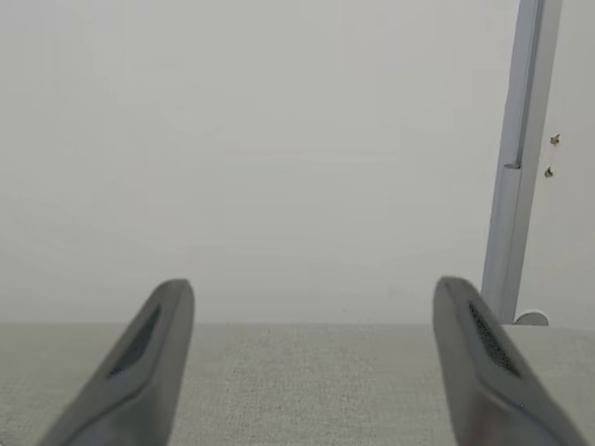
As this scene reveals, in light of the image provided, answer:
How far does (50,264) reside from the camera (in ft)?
2.111

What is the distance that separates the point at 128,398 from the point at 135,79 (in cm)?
55.5

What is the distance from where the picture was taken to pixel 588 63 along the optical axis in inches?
26.15

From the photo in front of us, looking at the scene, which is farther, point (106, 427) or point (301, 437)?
point (301, 437)

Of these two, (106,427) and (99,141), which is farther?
(99,141)

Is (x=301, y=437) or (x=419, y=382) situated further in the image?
(x=419, y=382)

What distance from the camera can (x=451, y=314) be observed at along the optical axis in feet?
0.317

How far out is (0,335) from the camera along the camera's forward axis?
0.462 metres

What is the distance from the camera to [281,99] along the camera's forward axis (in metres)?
0.605

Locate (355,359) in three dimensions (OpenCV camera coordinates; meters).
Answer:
(0.044, 0.102, 0.435)

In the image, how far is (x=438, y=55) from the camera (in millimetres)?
598

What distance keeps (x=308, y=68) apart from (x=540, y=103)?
10.79 inches

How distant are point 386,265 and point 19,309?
16.28 inches

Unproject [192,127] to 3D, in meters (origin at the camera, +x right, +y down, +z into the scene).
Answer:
(-0.107, -0.098, 0.609)

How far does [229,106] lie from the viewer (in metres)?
0.605

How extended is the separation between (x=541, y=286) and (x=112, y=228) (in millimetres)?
526

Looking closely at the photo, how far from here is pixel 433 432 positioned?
351 millimetres
